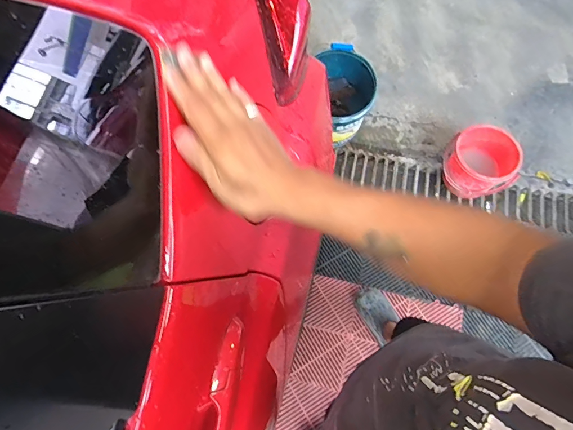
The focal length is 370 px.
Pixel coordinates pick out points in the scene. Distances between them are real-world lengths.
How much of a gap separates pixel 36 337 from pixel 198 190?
7.69 inches

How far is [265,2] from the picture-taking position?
0.531m

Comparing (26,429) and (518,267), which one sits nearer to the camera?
(26,429)

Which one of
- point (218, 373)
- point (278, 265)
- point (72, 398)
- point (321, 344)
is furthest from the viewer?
point (321, 344)

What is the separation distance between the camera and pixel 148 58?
1.157ft

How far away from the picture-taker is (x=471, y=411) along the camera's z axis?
269mm

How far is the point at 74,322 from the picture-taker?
33.0 cm

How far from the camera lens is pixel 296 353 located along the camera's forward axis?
1356 mm

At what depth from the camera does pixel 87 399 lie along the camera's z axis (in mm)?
312

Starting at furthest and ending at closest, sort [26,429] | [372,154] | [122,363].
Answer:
1. [372,154]
2. [122,363]
3. [26,429]

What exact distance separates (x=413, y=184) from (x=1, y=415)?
160.1 cm

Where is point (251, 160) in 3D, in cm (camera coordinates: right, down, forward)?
(-3.3, -5.2, 35.3)

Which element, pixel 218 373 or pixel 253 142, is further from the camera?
pixel 218 373

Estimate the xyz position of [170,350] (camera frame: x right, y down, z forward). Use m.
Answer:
(-0.115, 0.133, 0.360)

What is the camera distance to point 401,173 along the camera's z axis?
1.671m

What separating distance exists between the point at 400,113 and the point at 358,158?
28.9 cm

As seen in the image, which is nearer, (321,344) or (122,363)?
(122,363)

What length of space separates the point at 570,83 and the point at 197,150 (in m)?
2.136

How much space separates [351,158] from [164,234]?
1.419 meters

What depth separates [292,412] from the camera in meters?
1.304

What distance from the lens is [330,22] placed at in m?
1.945

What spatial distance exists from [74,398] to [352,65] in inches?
57.72

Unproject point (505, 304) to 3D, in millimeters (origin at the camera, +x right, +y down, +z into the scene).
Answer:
(205, 83, 342)
